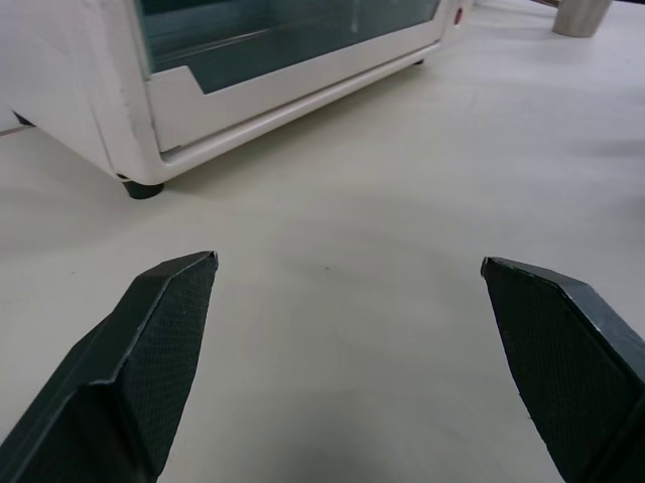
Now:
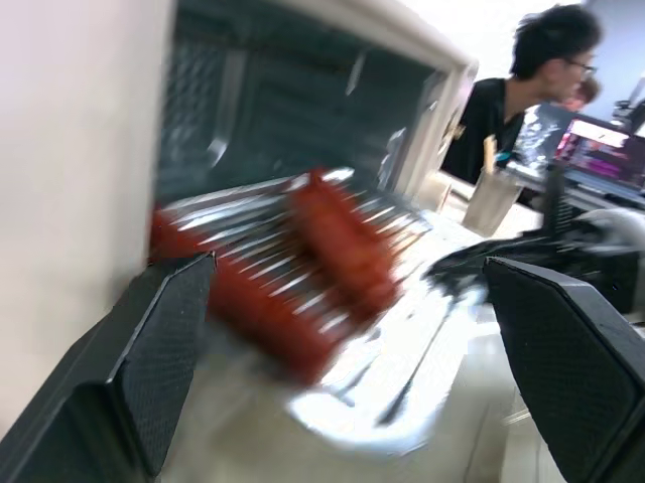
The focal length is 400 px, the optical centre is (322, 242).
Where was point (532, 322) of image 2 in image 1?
on the gripper
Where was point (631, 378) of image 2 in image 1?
on the gripper
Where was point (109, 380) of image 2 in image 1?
on the gripper
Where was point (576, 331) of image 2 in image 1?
on the gripper
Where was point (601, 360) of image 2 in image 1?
on the gripper
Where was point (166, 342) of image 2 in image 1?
on the gripper
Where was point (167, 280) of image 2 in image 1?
on the gripper
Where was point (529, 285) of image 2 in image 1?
on the gripper
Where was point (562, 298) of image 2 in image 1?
on the gripper
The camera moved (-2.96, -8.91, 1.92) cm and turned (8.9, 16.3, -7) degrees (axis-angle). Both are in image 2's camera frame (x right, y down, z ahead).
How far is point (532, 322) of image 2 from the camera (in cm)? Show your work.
In image 1: it moves with the camera, so can't triangulate
Depth by eye ≈ 8.2 cm
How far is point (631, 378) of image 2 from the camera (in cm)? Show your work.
In image 1: it moves with the camera, so can't triangulate
Depth by eye ≈ 5.9 cm
